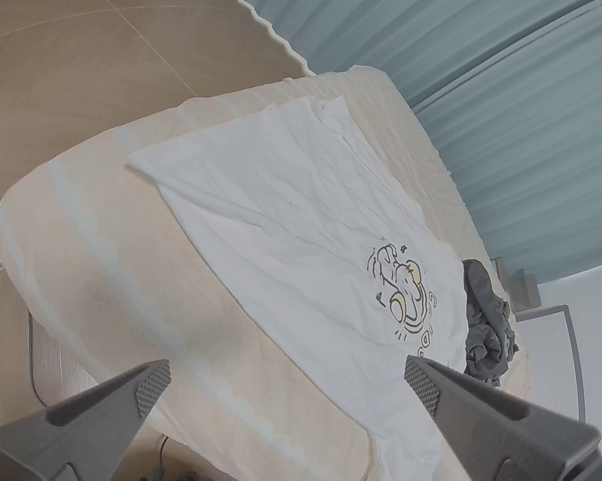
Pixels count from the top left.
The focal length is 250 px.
* **the spot at pixel [60, 195] camera depth:** 14.7 centimeters.
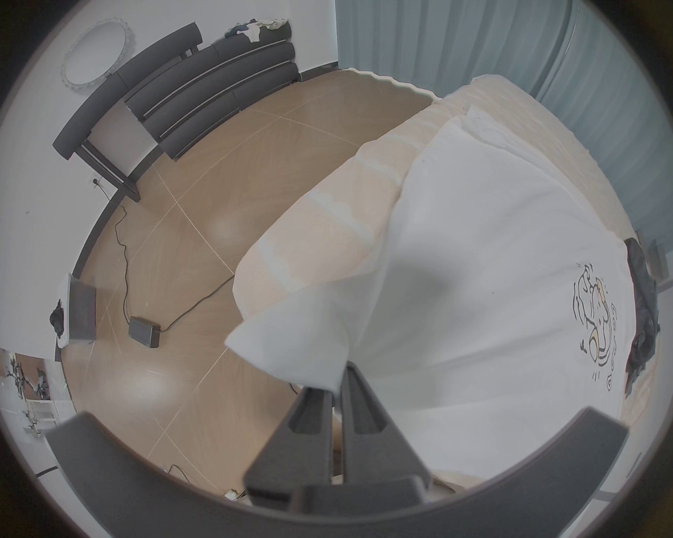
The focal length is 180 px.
* **the spot at pixel [397, 130] camera depth:** 22.1 centimeters.
